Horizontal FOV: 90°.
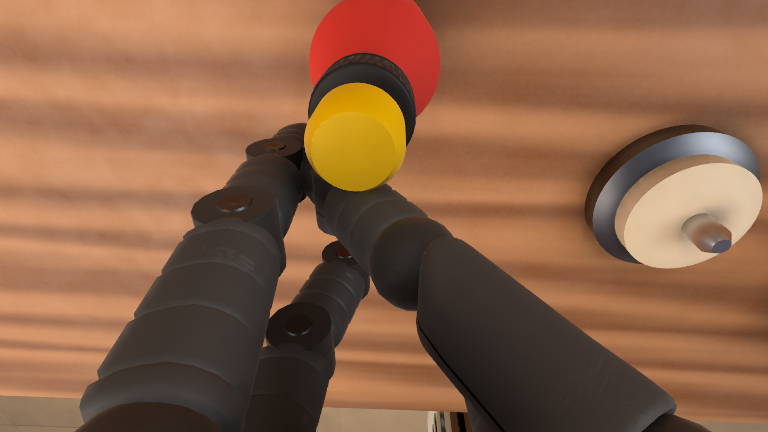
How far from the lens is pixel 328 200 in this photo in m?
0.093

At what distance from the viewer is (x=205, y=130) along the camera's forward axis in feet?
0.847

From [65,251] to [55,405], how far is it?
7.846 ft

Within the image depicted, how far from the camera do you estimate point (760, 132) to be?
24.7 centimetres

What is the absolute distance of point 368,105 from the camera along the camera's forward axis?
0.076m

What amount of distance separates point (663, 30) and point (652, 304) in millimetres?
226

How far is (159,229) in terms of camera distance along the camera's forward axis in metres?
0.304

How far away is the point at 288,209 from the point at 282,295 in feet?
0.865

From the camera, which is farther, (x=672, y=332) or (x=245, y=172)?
(x=672, y=332)

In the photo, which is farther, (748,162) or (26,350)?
(26,350)

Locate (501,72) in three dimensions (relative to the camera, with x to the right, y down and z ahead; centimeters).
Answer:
(7.1, -8.7, 23.3)

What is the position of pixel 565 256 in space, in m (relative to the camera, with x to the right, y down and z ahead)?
(0.145, 0.032, 0.305)

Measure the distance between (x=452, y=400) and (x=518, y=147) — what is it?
11.47 inches

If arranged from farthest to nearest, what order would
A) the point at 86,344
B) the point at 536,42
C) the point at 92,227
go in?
the point at 86,344 > the point at 92,227 > the point at 536,42

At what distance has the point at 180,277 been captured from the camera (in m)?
0.061

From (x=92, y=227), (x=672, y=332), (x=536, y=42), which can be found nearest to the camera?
(x=536, y=42)

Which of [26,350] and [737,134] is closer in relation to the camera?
[737,134]

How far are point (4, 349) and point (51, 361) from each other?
0.044 meters

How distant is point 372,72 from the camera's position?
9.1 centimetres

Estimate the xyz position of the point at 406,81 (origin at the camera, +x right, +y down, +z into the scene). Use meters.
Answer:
(0.006, -0.035, 0.101)

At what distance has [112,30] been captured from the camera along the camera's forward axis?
22.7 cm

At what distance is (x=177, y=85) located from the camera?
0.243 metres
